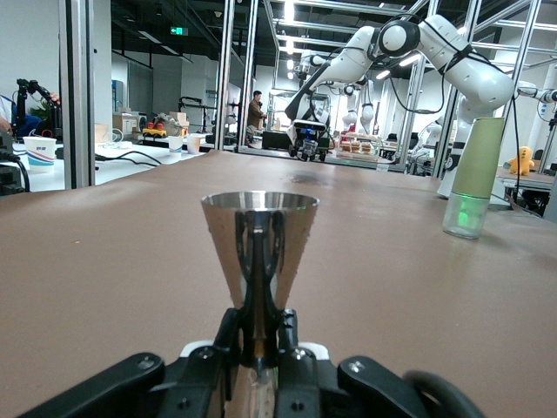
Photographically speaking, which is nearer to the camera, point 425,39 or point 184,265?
point 184,265

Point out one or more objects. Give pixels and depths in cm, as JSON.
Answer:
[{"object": "upright jigger cup", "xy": [258, 232], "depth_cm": 11.8}]

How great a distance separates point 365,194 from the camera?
1.043 m

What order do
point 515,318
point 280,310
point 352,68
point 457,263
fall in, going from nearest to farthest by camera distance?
point 280,310 → point 515,318 → point 457,263 → point 352,68

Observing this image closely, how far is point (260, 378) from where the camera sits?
138mm

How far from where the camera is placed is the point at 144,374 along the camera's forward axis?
10.5 cm

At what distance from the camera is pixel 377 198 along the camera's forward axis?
980 millimetres

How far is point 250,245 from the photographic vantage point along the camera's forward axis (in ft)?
0.393

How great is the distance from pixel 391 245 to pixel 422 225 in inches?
7.93

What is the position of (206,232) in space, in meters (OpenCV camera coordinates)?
(-0.117, 0.030, 0.530)

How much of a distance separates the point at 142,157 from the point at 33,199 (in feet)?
2.638

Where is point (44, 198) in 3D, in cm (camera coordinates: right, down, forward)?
(-41.2, -2.6, 58.3)

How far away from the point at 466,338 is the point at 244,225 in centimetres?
29.4

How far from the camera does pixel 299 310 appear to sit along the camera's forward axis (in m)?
0.332

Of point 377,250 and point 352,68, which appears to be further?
point 352,68

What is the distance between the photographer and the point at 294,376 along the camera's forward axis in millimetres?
103

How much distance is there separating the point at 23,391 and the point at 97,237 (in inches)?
10.80

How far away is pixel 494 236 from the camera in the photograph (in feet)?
2.316
